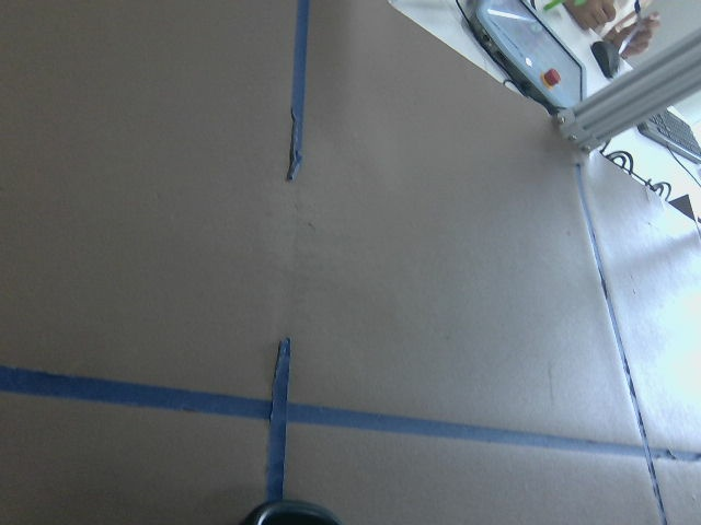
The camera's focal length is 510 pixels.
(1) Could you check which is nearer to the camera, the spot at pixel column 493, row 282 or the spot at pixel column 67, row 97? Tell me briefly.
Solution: The spot at pixel column 67, row 97, it seems.
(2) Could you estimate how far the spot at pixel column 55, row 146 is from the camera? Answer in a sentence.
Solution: It's roughly 9.4 inches from the lens.
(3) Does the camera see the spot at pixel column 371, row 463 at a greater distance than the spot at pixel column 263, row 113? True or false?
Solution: false
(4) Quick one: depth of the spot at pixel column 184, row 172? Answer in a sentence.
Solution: Its depth is about 10.9 inches.
